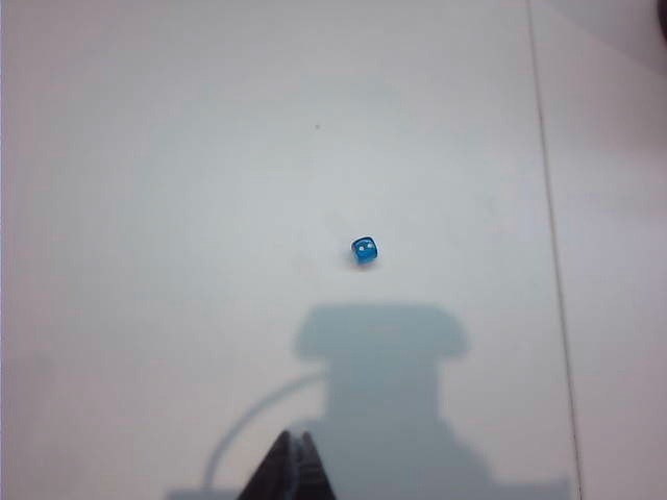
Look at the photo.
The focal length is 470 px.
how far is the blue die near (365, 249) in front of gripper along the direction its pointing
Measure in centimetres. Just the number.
15.7
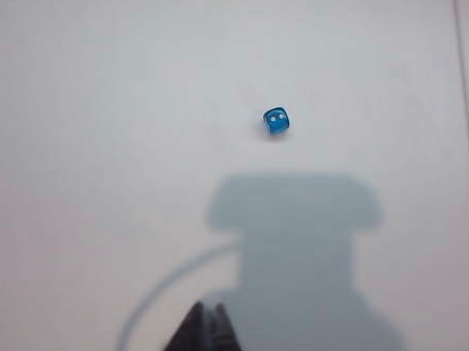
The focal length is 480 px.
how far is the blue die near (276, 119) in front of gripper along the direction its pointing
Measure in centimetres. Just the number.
15.7
